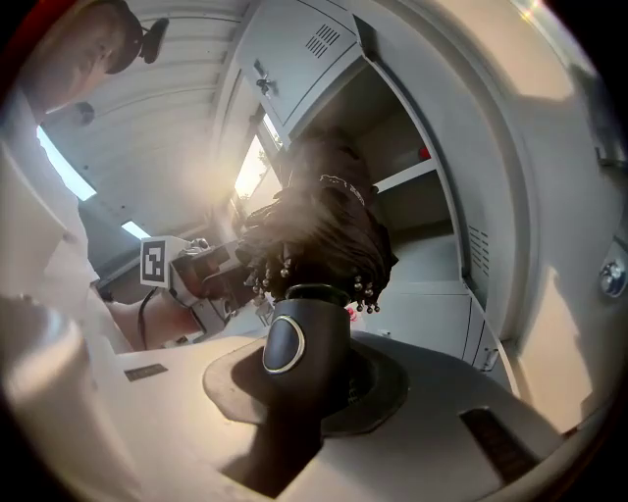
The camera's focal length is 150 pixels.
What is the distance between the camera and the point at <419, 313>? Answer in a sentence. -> I'd estimate 29.4 centimetres.
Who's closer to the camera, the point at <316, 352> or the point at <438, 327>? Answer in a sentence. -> The point at <316, 352> is closest.
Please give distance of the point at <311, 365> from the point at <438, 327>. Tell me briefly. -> Looks like 38.2 centimetres.
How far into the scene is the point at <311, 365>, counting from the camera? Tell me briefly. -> About 6.6 centimetres.
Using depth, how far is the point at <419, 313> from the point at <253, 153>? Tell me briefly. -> Just about 238.8 centimetres.
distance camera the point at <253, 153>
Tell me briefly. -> Maybe 178.0 centimetres.
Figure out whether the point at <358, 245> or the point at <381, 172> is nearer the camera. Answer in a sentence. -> The point at <358, 245> is nearer the lens.
